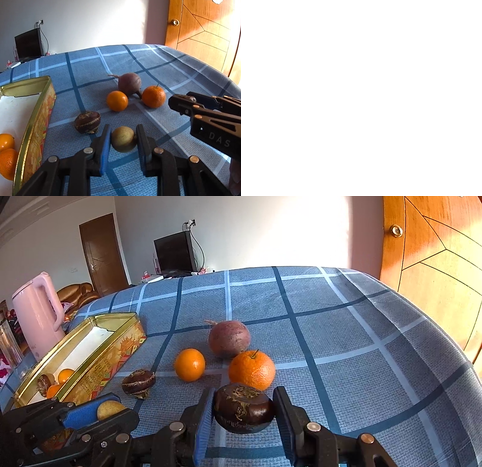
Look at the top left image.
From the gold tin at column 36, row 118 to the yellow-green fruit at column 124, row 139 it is 133 mm.
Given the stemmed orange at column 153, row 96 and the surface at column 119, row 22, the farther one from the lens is the surface at column 119, row 22.
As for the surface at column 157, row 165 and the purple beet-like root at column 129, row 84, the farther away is the purple beet-like root at column 129, row 84.
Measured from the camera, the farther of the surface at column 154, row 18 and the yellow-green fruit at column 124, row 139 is the surface at column 154, row 18.
